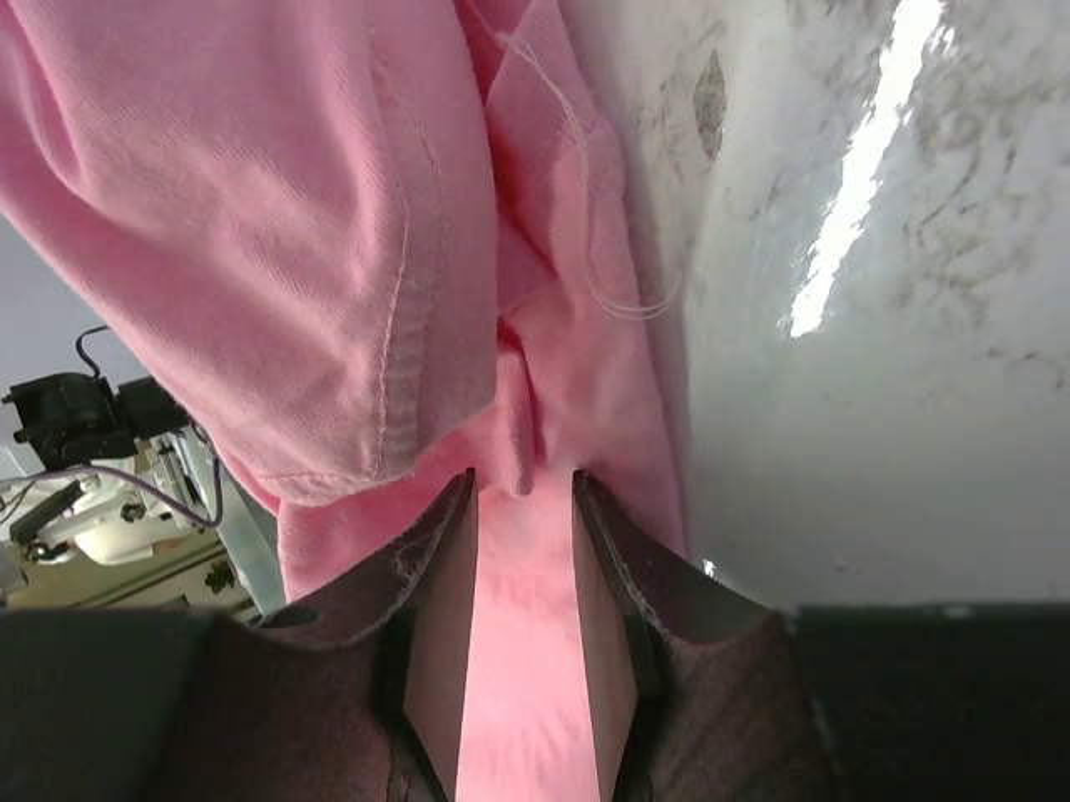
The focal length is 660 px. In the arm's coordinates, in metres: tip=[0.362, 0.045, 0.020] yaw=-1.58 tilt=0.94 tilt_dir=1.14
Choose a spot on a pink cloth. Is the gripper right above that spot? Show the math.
Pink cloth: at (318, 204)
Where the gripper would land: (565, 472)
Gap right in the picture ≈ -0.002 m
Gap up in the picture ≈ 0.071 m
Picture right, in the arm's axes = (cos(yaw), sin(yaw)) = (cos(-1.58), sin(-1.58)) = (-0.009, -1.000)
Picture up, in the arm's axes = (-sin(yaw), cos(yaw)) = (1.000, -0.009)
Move = gap right × picture right + gap up × picture up = -0.002 × (-0.009, -1.000) + 0.071 × (1.000, -0.009) = (0.071, 0.001) m
Target = tip + move = (0.362, 0.045) + (0.071, 0.001) = (0.433, 0.046) m
Length of the move = √(0.071² + 0.001²) = 0.071 m
Lined up (within 0.02 m)? 0.071 ≥ 0.02, so no
